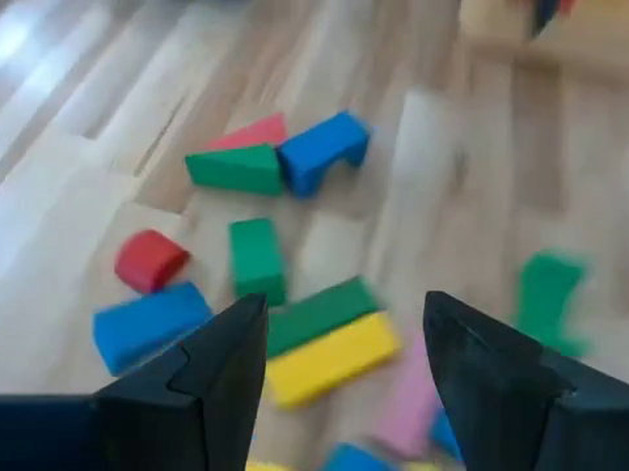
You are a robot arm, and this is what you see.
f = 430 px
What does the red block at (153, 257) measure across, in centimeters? It's about 3.5 cm across.
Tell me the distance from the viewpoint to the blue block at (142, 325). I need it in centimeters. Looks like 24.2 cm.
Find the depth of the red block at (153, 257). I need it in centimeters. Maybe 25.7 cm.
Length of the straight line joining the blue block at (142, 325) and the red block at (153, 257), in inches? Around 1.6 in, point to point.
